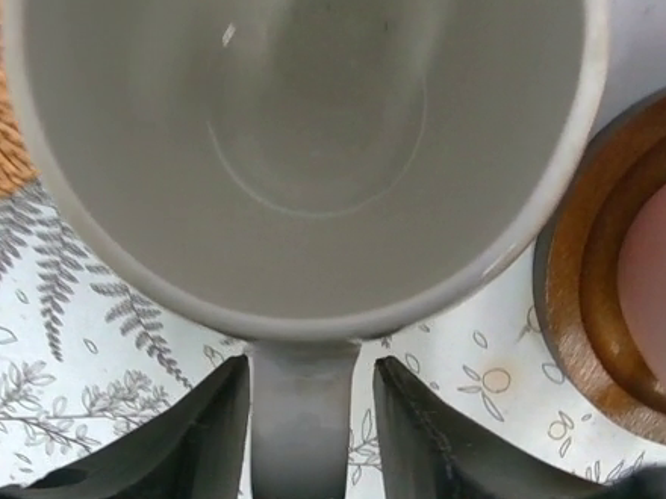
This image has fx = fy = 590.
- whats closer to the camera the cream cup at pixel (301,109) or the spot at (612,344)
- It's the cream cup at pixel (301,109).
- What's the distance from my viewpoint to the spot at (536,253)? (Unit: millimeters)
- About 174 mm.
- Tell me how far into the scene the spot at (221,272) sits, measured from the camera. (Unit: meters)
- Roughly 0.093 m from the viewpoint.
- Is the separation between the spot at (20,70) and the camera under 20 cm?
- yes
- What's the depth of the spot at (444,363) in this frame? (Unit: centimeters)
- Close to 18.2 cm.
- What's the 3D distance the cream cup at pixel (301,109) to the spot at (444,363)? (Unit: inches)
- Approximately 3.5 in.
